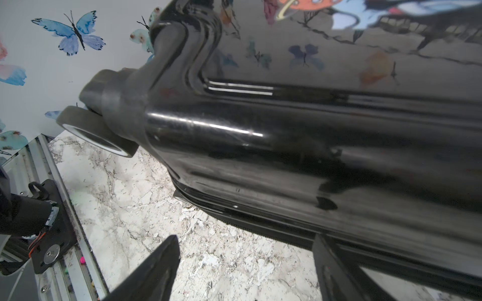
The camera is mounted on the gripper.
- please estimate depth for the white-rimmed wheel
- 119 mm
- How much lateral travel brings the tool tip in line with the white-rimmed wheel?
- left by 115 mm
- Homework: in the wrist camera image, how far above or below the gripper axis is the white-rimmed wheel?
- up by 51 mm
